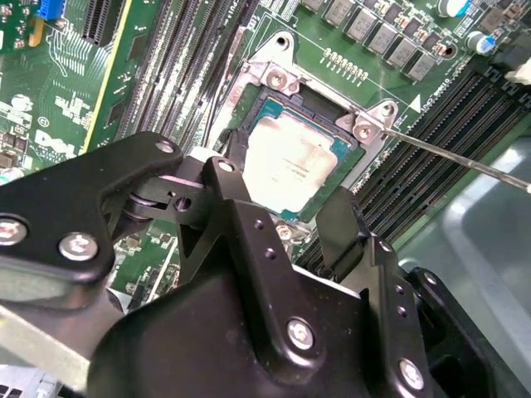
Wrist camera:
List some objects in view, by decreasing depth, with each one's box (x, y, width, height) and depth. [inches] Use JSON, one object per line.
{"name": "black expansion slot", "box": [295, 56, 236, 223], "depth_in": 5.7}
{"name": "green motherboard", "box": [0, 0, 531, 305], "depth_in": 5.6}
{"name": "cylindrical capacitor", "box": [465, 31, 30, 25], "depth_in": 5.0}
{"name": "black expansion slot", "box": [82, 0, 42, 46], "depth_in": 4.9}

